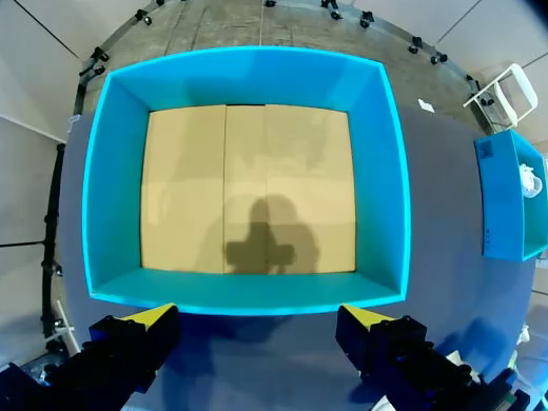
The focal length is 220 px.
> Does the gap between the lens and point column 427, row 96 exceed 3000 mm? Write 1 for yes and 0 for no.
0
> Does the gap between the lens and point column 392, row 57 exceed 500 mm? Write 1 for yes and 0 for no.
1
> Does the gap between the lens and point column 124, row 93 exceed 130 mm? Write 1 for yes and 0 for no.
1
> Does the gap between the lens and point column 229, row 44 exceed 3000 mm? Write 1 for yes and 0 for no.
0
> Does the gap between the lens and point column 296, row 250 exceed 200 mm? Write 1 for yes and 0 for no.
1
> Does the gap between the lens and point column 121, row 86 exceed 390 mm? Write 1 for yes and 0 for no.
0
